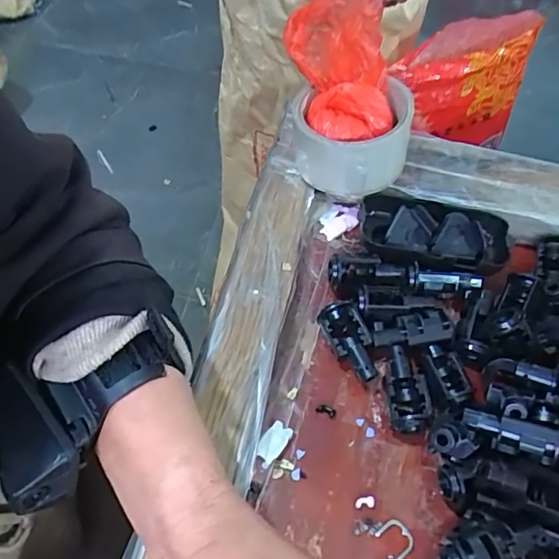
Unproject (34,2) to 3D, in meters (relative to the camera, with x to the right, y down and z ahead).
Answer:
(-0.914, -1.037, 1.893)

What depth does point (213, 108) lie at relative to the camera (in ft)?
5.126

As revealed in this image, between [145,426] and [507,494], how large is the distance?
0.624ft

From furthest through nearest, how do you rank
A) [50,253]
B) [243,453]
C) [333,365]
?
[333,365]
[243,453]
[50,253]

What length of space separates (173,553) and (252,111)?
758 mm

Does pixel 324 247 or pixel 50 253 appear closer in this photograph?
pixel 50 253

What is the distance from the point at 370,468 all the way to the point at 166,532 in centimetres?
13.8

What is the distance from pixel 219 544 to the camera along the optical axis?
0.190m

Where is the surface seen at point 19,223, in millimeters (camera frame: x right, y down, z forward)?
(-125, -27, 244)

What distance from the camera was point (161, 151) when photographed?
1.531m

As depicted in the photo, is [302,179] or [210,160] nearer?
[302,179]

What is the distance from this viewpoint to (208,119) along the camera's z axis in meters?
1.552

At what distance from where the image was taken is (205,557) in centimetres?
19.0

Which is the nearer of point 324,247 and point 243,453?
point 243,453

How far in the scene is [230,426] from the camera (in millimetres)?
285

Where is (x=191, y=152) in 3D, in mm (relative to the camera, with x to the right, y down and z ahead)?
(-263, -379, 1501)

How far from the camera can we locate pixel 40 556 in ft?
1.011

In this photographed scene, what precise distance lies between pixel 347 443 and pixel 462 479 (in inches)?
2.64

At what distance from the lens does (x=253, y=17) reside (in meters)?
0.697

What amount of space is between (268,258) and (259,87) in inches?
20.86

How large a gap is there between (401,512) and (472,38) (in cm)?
64.2

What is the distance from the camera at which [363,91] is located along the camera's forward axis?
1.185 feet

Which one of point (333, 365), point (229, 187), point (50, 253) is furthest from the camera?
point (229, 187)
